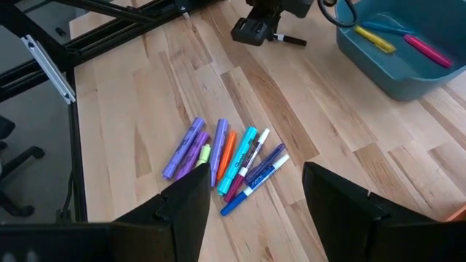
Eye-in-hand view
If a person nudged the pink marker @ (432, 54) into line with the gripper, toward which side of the image would they nudge it?
left
Which lateral side of the yellow marker @ (384, 46), as seen in the photo, are the fingertips on?
left
Say the robot moves its gripper 28 in forward in the direction it's pointing. Would the fingertips end up past where they'd be level with the pink marker @ (432, 54)?
yes
